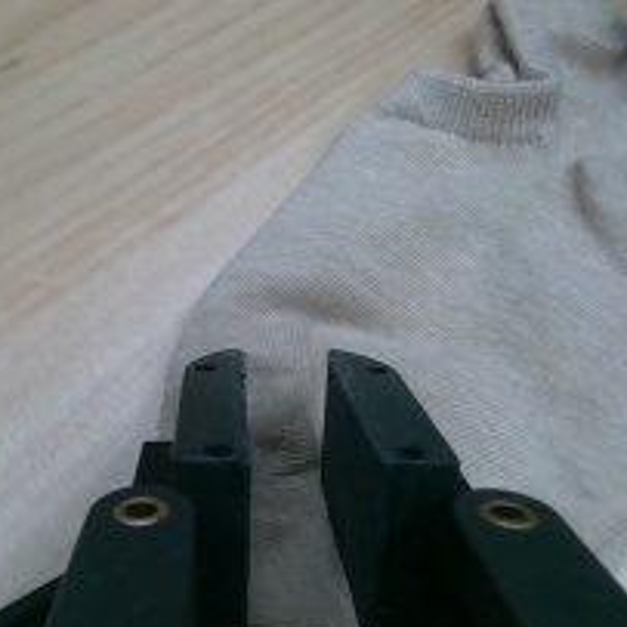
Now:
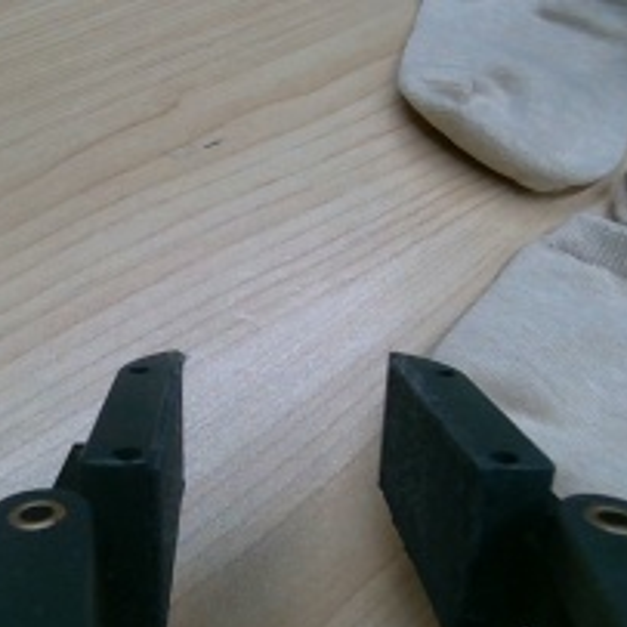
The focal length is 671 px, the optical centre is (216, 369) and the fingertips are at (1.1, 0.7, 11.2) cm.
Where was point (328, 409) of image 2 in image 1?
[154, 373]
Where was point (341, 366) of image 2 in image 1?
[164, 325]
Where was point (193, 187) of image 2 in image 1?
out of view
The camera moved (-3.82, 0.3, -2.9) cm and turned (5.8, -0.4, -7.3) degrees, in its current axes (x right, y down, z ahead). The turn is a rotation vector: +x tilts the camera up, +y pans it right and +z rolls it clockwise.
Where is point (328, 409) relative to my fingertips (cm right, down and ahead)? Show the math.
Same point in image 1: (154, 373)
Lens distortion: small
Corrected for the turn = (154, 373) rotated by (-5.8, 0.4, 7.3) degrees = (154, 433)
Parallax in x = 154 - 328 = -174 px
Pixels from centre = 154 - 216 = -62 px
Depth = (focal length * move right - pixels from centre * move ahead) / parallax = (671 * (-3.82) - (-62) * (-2.9)) / (-174) = (-2563.22 - 179.8) / (-174) = -2743.02 / (-174) = 15.8 cm
Right of the camera = (x - centre x) * depth / focal length = (328 - 216) * 15.8 / 671 = 2.6 cm
Down from the camera = (y - centre y) * depth / focal length = (409 - 369) * 15.8 / 671 = 0.9 cm
From the fingertips = (right, down, depth) - fingertips = (2.6, 0.9, 15.8) - (1.1, 0.7, 11.2) = (1.5, 0.2, 4.6) cm
Between the fingers? no
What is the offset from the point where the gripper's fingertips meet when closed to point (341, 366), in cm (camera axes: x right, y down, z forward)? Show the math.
Same point in image 1: (164, 325)
Lens distortion: small
Corrected for the turn = (164, 325) rotated by (-5.8, 0.4, 7.3) degrees = (170, 387)
Parallax in x = 170 - 341 = -171 px
Pixels from centre = 170 - 216 = -46 px
Depth = (focal length * move right - pixels from centre * move ahead) / parallax = (671 * (-3.82) - (-46) * (-2.9)) / (-171) = (-2563.22 - 133.4) / (-171) = -2696.62 / (-171) = 15.8 cm
Right of the camera = (x - centre x) * depth / focal length = (341 - 216) * 15.8 / 671 = 2.9 cm
Down from the camera = (y - centre y) * depth / focal length = (366 - 369) * 15.8 / 671 = -0.1 cm
From the fingertips = (right, down, depth) - fingertips = (2.9, -0.1, 15.8) - (1.1, 0.7, 11.2) = (1.8, -0.8, 4.6) cm
Between the fingers? no
